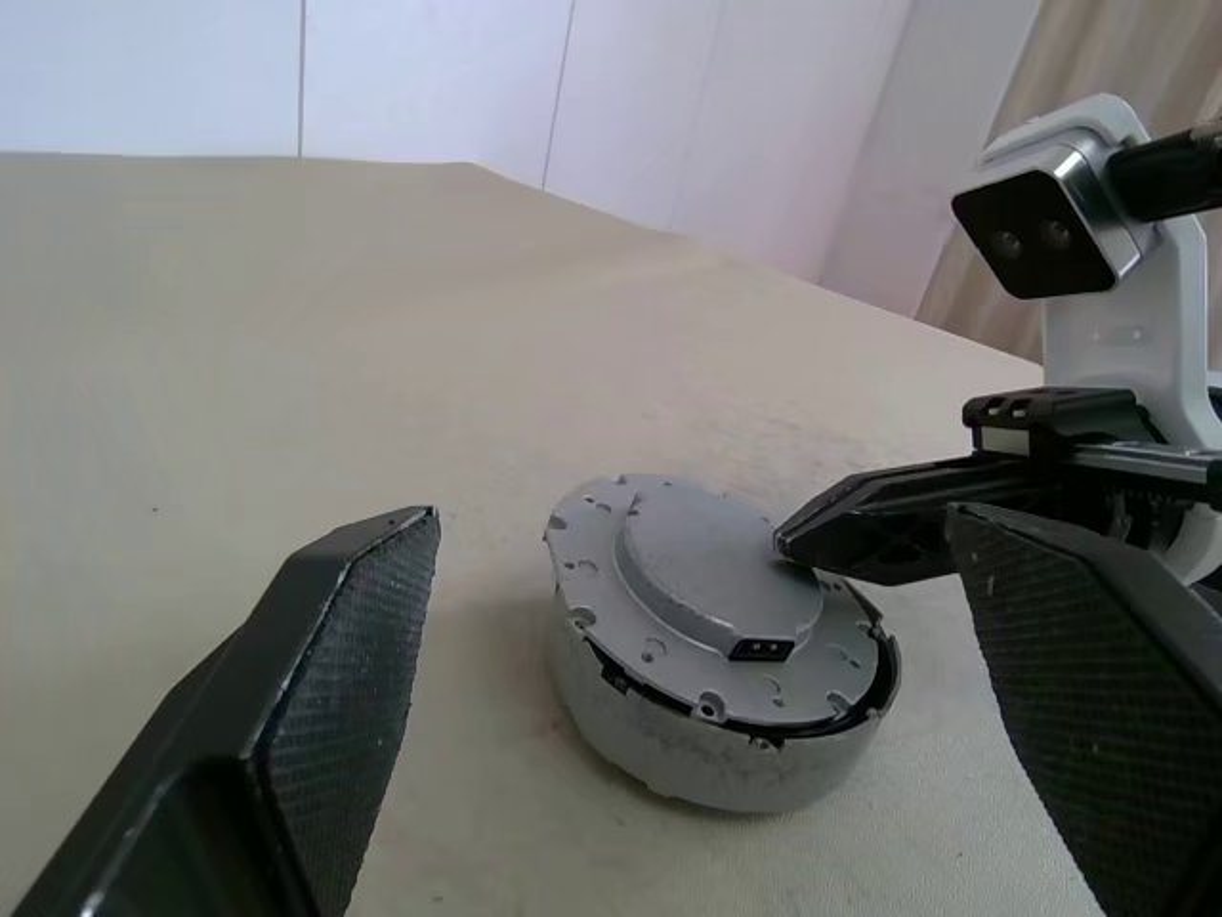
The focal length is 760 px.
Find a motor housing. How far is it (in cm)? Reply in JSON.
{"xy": [667, 734], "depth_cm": 15.1}
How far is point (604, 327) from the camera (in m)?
0.45
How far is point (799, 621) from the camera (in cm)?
17.5
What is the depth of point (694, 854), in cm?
15.4
